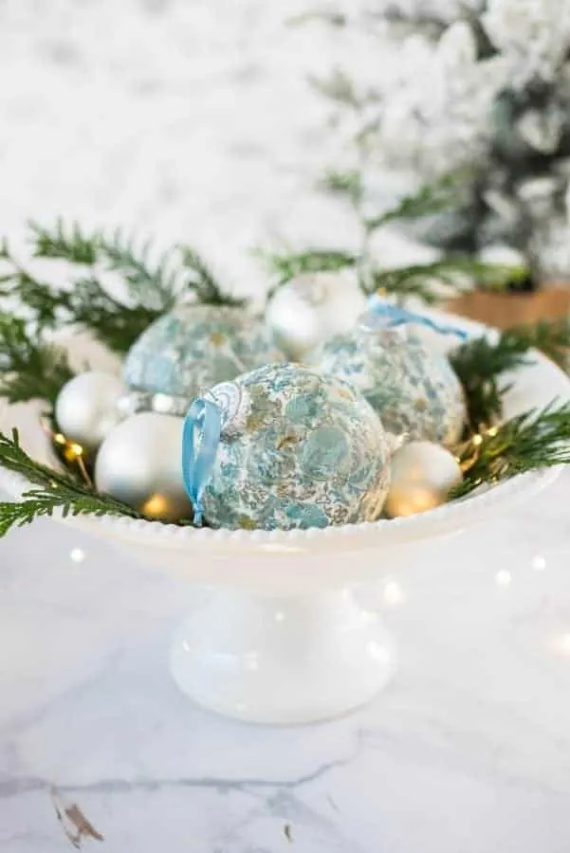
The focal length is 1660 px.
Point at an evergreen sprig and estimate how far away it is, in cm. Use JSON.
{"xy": [115, 258], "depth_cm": 89.1}
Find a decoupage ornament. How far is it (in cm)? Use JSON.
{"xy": [285, 453], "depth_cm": 68.3}
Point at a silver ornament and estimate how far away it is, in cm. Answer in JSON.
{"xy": [145, 466], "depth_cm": 71.6}
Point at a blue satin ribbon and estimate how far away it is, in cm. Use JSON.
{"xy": [199, 450], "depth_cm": 68.4}
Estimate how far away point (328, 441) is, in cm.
68.6
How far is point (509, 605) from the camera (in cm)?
84.7
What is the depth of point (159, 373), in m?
0.781
